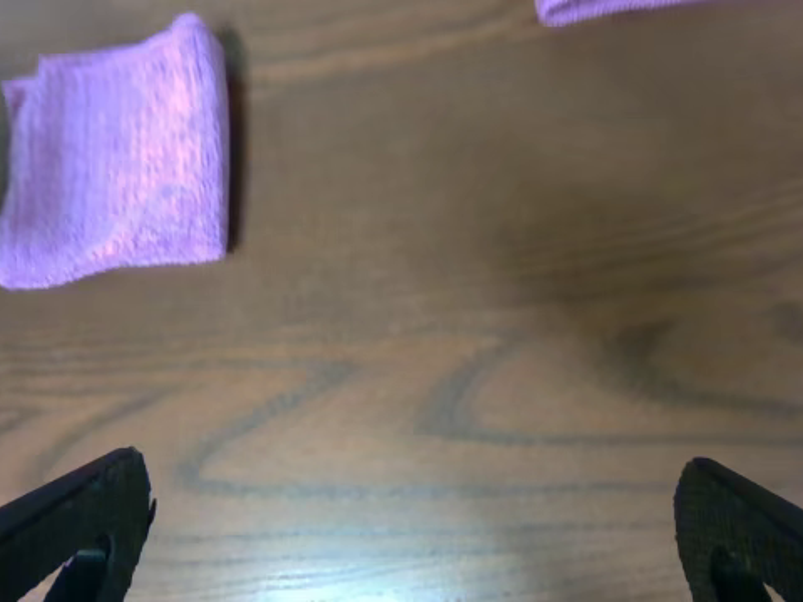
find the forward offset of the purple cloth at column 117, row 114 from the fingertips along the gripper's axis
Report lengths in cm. 28.5 cm along the approach axis.
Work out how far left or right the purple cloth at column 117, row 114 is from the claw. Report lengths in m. I'd say 0.185 m left.
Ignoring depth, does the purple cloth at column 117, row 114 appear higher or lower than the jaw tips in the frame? The purple cloth at column 117, row 114 is higher in the frame.
